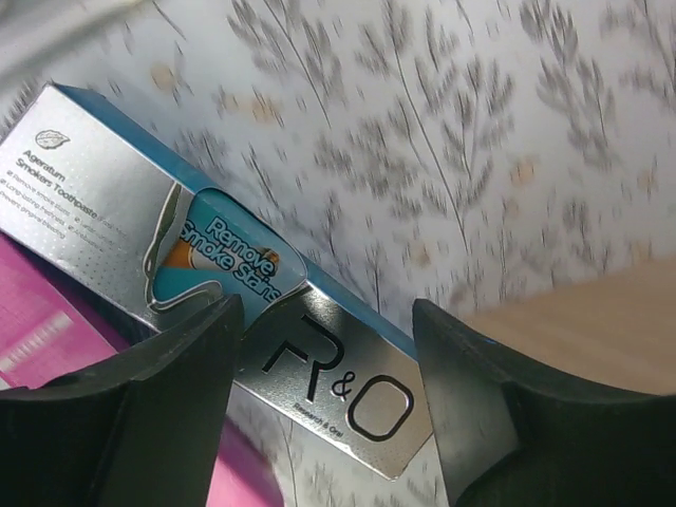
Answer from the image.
Depth check: which is nearer the camera, the point at x=379, y=399 or the point at x=599, y=79? -> point at x=379, y=399
Depth check: which is nearer the camera, the point at x=392, y=449 or the point at x=408, y=292? -> point at x=392, y=449
Depth check: which is nearer the camera, the point at x=90, y=367 or the point at x=404, y=424? -> point at x=90, y=367
The point at x=673, y=283 is how far from the camera (millimetres)? Digits only. -> 227
What's the 3D distance the point at x=392, y=449 to the point at x=599, y=79 (millimetres)? Digits only. -> 206
